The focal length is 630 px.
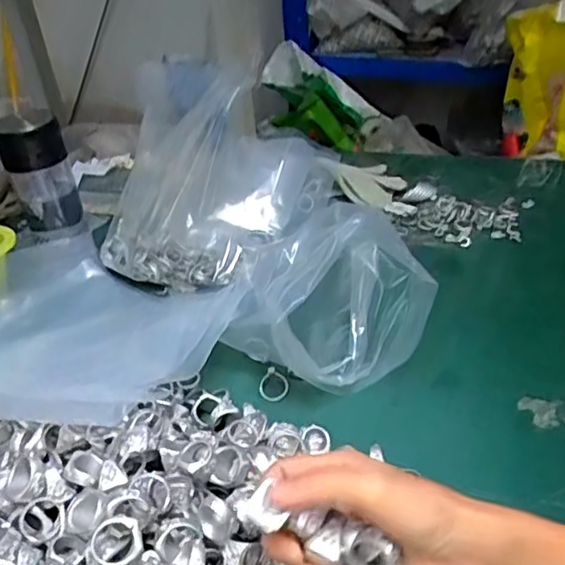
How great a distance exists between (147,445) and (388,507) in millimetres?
179

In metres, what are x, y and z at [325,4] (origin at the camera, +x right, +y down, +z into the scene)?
(0.142, -0.915, 2.078)

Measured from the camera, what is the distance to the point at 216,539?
0.36 m

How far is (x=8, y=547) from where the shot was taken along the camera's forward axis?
1.163 feet

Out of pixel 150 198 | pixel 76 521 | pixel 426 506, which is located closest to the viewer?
pixel 426 506

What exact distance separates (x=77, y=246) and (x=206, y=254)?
15.6cm

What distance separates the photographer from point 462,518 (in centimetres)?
30.4

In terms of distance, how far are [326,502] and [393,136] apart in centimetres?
177.0

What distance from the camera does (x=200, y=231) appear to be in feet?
2.42

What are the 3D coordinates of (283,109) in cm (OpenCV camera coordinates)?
(0.4, -57.3, 207.9)

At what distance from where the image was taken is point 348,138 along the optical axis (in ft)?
6.13

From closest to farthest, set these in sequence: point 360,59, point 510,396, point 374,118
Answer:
point 510,396, point 374,118, point 360,59

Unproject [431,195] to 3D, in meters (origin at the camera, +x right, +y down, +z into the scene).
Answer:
(0.189, -0.109, 0.795)

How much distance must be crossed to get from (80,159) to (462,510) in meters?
0.79

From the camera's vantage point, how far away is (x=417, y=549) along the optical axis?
1.013ft

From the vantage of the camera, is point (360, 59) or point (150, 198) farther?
point (360, 59)

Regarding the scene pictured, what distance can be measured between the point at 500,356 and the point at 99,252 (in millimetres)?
461

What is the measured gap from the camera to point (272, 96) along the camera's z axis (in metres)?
2.08

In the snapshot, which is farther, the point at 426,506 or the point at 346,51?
the point at 346,51

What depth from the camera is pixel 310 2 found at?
2056 millimetres

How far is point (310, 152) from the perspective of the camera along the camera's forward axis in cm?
82.1

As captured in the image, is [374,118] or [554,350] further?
[374,118]

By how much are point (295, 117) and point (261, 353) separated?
47.53 inches
